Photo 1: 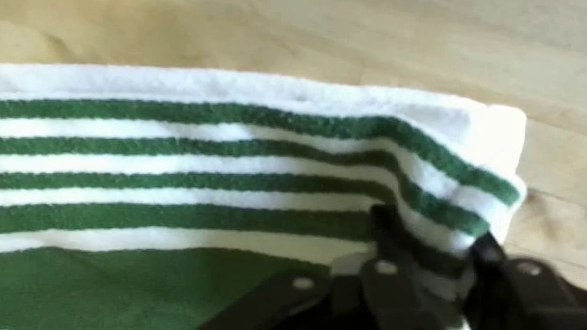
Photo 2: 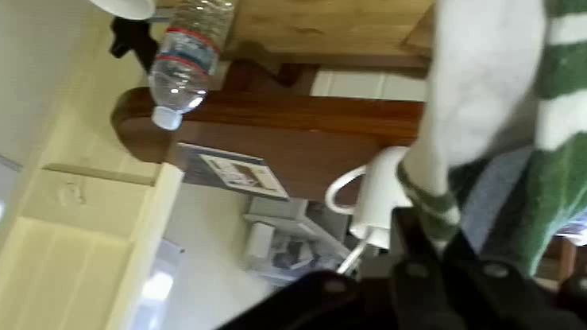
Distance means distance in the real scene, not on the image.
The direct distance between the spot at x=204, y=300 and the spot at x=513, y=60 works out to 114.5 inches.
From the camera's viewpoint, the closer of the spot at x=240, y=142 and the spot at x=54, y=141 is the spot at x=240, y=142.
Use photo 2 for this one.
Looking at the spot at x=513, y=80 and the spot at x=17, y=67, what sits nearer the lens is the spot at x=513, y=80.
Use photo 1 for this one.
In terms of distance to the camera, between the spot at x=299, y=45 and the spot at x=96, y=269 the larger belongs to the spot at x=96, y=269.
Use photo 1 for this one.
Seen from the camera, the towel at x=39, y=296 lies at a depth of 8.4 inches.
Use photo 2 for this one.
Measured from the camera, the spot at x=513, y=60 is 5.3 inches away.
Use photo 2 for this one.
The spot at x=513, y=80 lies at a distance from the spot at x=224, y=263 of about 117.6 inches.
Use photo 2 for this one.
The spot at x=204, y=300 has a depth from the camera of 114.6 inches.
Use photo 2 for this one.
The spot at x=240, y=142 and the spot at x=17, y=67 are 54.7 inches apart.
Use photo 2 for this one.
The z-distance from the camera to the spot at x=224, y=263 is 119.9 inches.
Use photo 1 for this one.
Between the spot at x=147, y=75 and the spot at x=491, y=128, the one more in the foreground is the spot at x=491, y=128.
